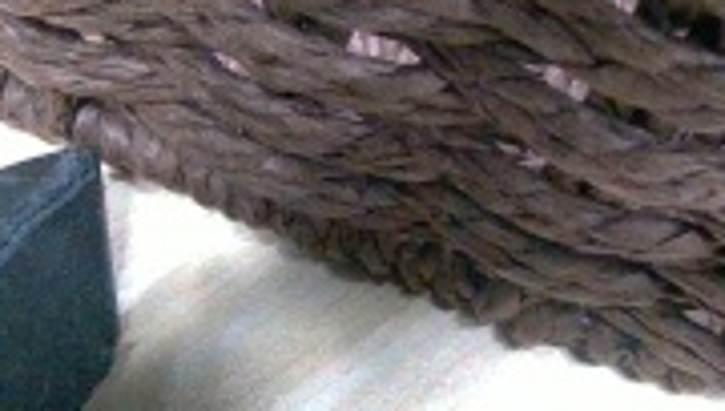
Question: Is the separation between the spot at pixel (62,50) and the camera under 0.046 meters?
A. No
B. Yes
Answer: A

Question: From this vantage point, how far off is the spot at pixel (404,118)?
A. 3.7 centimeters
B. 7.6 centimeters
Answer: B

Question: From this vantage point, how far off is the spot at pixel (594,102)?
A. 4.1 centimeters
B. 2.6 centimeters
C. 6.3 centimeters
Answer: C

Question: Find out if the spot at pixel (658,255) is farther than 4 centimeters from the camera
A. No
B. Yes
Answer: B

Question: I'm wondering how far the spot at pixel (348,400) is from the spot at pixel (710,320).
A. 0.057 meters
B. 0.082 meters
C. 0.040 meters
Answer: C

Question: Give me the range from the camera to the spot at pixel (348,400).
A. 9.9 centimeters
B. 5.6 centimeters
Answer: A

